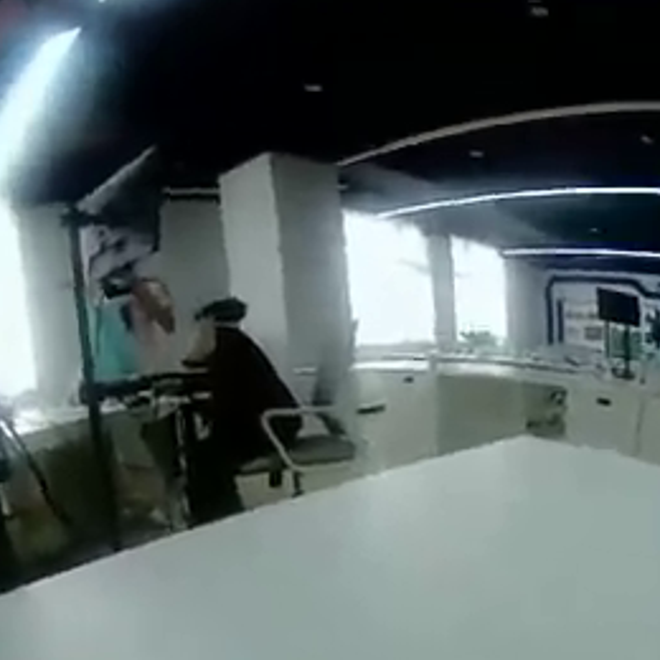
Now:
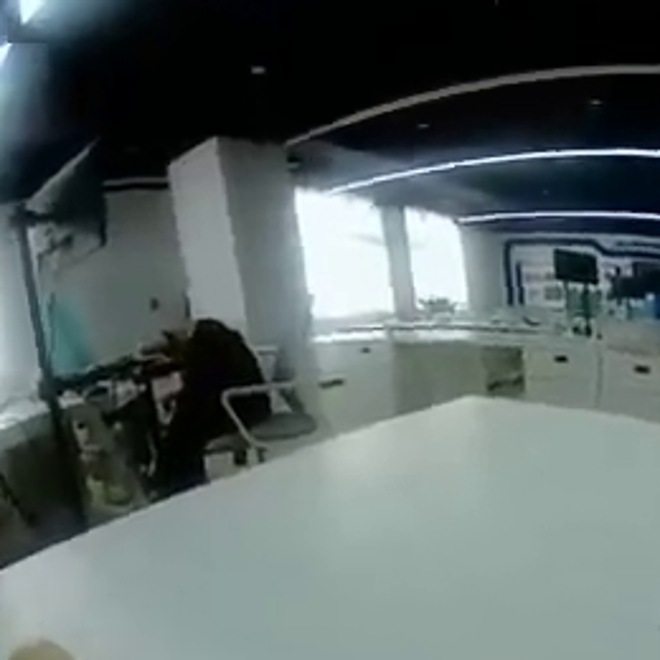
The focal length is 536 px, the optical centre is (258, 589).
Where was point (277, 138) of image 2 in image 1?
[329, 157]
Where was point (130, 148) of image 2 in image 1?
[177, 163]
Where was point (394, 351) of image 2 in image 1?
[436, 383]
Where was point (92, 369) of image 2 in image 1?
[135, 378]
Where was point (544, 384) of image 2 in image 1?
[584, 426]
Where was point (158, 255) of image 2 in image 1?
[205, 267]
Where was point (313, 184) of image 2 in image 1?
[362, 206]
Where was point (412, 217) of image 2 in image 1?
[458, 246]
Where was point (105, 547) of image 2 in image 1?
[144, 569]
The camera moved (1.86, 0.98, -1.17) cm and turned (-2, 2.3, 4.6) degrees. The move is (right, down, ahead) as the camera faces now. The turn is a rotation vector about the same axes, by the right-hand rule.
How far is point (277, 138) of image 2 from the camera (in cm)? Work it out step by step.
In image 1: (329, 157)
Lens distortion: too large to triangulate
Depth: about 325.4 cm
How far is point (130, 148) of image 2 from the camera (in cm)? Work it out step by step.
In image 1: (177, 163)
Lens distortion: too large to triangulate
Depth: about 307.3 cm
